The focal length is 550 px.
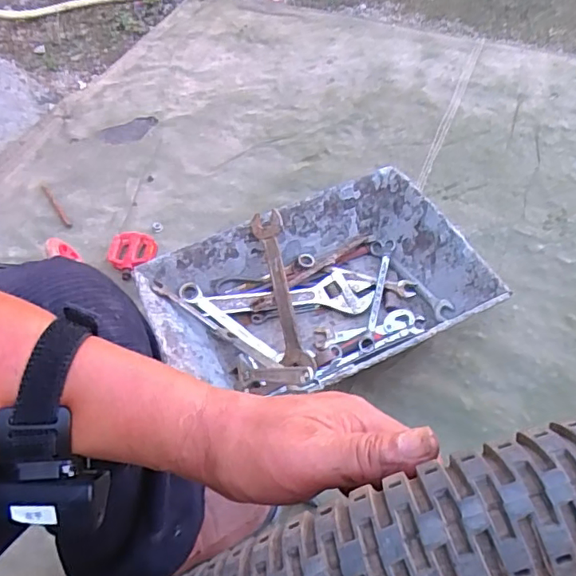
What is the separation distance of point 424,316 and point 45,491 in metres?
0.673

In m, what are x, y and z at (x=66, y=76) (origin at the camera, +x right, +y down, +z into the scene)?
(-0.583, -0.558, 1.448)

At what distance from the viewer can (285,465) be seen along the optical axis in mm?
250

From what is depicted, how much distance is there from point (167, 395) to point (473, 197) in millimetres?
859

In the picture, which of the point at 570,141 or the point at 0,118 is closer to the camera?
the point at 570,141

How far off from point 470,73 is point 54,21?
122.7cm

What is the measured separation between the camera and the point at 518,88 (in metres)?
1.154

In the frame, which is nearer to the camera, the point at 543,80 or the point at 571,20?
the point at 543,80

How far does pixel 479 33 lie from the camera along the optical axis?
129.0cm

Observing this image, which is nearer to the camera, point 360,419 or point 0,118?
point 360,419

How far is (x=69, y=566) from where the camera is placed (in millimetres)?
589

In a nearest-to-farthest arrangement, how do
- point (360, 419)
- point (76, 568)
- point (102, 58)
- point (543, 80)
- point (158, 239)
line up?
point (360, 419)
point (76, 568)
point (158, 239)
point (543, 80)
point (102, 58)

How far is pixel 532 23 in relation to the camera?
1.314 meters

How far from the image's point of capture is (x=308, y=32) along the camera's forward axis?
1348 millimetres

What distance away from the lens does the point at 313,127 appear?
1165 mm

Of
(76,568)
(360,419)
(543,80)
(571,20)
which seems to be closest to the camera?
(360,419)

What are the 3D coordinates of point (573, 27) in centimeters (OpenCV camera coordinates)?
(67.5, -61.7, 130.2)

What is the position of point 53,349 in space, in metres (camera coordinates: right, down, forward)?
(-0.125, 0.033, 0.293)

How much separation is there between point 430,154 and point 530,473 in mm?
963

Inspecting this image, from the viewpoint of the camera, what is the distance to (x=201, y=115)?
123.7 centimetres

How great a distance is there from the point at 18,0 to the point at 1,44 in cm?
25.7

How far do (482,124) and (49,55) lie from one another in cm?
118.9

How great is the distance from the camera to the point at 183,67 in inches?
52.88
